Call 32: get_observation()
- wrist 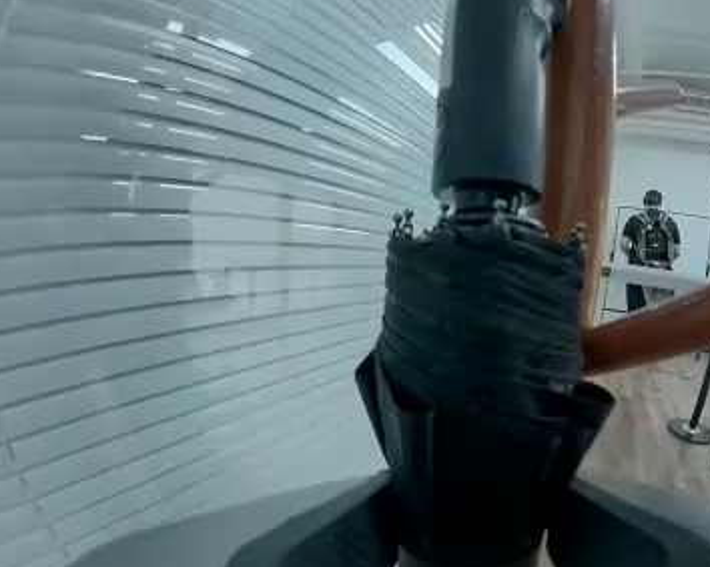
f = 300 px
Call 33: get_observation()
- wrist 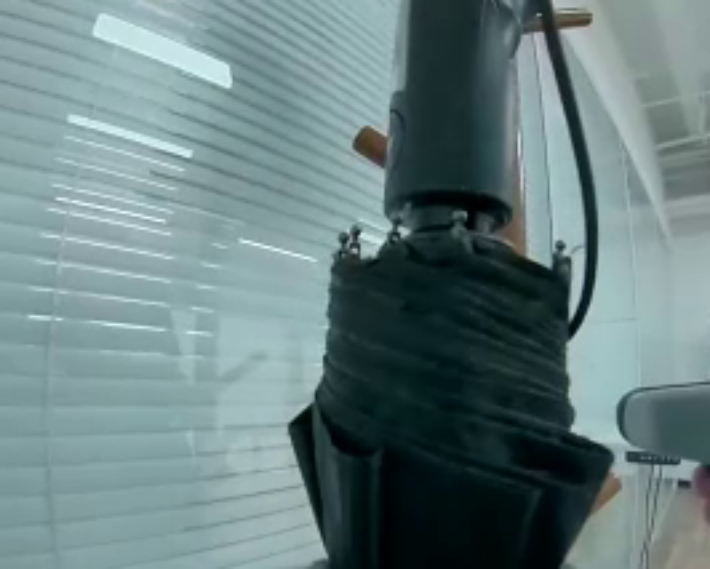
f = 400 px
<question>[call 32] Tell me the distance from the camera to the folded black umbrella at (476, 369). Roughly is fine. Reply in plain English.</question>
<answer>The distance between the lens and the folded black umbrella at (476, 369) is 6 cm.</answer>
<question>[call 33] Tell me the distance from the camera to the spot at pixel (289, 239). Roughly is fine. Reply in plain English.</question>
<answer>The spot at pixel (289, 239) sits 43 cm from the camera.</answer>
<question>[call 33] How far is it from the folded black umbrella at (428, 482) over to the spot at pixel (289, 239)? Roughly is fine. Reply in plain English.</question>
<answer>The distance from the folded black umbrella at (428, 482) to the spot at pixel (289, 239) is 38 cm.</answer>
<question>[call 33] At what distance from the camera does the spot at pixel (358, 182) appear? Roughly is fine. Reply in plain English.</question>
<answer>The spot at pixel (358, 182) appears at a camera distance of 52 cm.</answer>
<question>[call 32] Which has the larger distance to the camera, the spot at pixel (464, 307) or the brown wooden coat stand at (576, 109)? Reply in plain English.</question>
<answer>Between the spot at pixel (464, 307) and the brown wooden coat stand at (576, 109), the one lying at greater depth is the brown wooden coat stand at (576, 109).</answer>
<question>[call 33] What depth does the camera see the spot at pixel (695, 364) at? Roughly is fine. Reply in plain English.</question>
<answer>The spot at pixel (695, 364) sits 271 cm from the camera.</answer>
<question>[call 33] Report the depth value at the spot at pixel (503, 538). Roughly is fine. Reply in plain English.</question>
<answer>The distance between the lens and the spot at pixel (503, 538) is 7 cm.</answer>
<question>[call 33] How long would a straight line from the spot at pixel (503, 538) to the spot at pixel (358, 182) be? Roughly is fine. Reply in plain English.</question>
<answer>The direct distance between the spot at pixel (503, 538) and the spot at pixel (358, 182) works out to 48 cm.</answer>
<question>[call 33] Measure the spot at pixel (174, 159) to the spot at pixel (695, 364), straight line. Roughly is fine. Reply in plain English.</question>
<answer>Straight-line distance, the spot at pixel (174, 159) to the spot at pixel (695, 364): 396 cm.</answer>
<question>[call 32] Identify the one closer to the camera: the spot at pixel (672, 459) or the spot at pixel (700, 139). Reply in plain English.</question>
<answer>From the camera's viewpoint, the closer of the spot at pixel (672, 459) and the spot at pixel (700, 139) is the spot at pixel (672, 459).</answer>
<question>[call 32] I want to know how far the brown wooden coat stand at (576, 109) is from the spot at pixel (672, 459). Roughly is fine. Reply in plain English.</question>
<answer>Going straight from the brown wooden coat stand at (576, 109) to the spot at pixel (672, 459) covers 181 cm.</answer>
